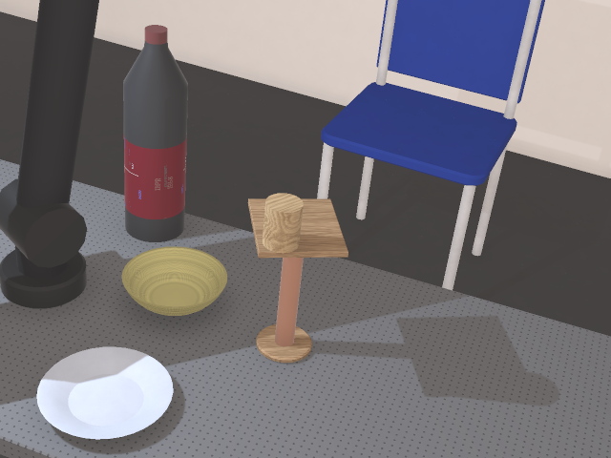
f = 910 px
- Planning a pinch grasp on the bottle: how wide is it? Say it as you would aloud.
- eight centimetres
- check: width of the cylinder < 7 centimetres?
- yep
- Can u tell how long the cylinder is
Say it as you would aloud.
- seven centimetres
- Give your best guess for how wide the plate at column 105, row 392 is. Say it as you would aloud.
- fifteen centimetres
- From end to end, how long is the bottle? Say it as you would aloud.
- thirty-two centimetres
